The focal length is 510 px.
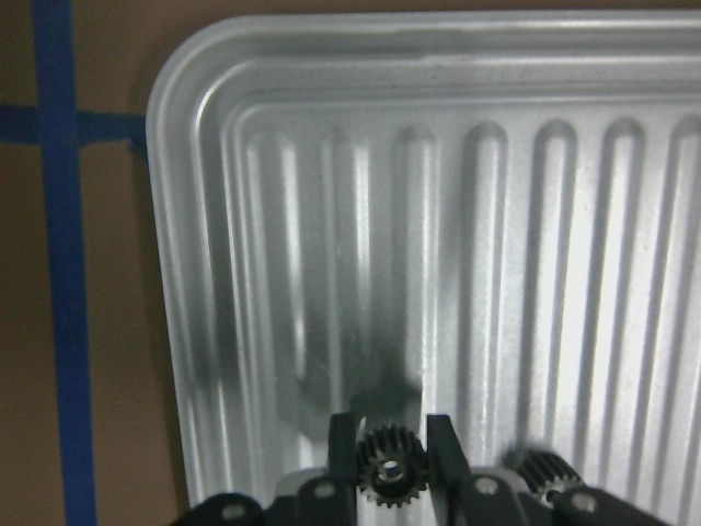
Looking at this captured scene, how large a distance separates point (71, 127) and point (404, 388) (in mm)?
126

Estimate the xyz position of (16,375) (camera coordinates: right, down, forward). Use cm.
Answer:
(-10.4, 3.5, 15.7)

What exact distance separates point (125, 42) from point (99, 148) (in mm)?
30

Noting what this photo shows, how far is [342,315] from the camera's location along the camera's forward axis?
0.521ft

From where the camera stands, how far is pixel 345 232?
153mm

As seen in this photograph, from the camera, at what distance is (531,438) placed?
0.570 feet

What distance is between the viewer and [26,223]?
14.7 centimetres

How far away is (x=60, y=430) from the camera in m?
0.163

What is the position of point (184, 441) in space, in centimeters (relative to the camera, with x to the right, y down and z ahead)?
(-5.4, 5.7, 16.2)

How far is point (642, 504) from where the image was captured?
183 mm

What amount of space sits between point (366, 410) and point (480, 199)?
0.077m

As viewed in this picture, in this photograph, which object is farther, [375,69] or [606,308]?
[606,308]

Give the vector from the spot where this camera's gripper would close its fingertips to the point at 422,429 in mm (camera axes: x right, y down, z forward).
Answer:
(11, -3, 9)

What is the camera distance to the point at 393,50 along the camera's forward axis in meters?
0.141

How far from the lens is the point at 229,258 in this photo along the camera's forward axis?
0.152 metres

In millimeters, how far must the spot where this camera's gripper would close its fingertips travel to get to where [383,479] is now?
26

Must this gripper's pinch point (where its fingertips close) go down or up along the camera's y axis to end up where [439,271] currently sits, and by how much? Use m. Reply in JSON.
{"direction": "up", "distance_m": 0.055}

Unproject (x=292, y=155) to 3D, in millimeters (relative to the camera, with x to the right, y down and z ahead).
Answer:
(-17, -31, 146)

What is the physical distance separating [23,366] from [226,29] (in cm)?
11.8

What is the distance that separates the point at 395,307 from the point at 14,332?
11.7 centimetres

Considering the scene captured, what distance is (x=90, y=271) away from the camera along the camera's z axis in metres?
0.152

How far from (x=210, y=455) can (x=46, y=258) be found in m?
0.079

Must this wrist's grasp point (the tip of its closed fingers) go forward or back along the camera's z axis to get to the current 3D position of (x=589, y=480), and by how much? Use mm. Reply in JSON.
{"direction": "forward", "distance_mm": 19}

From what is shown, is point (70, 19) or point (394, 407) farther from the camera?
point (394, 407)
